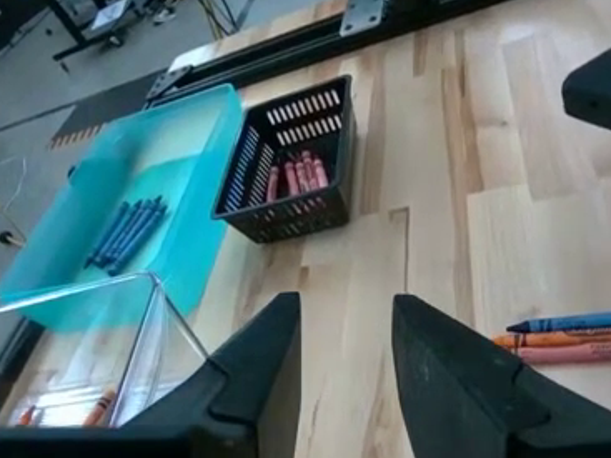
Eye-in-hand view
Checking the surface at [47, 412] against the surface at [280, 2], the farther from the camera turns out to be the surface at [280, 2].
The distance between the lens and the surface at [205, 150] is 0.48 m.
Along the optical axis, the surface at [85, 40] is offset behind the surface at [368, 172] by 3.65 m.
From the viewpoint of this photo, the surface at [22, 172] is 3.17 m away.
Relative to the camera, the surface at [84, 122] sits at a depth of 3.29 m.
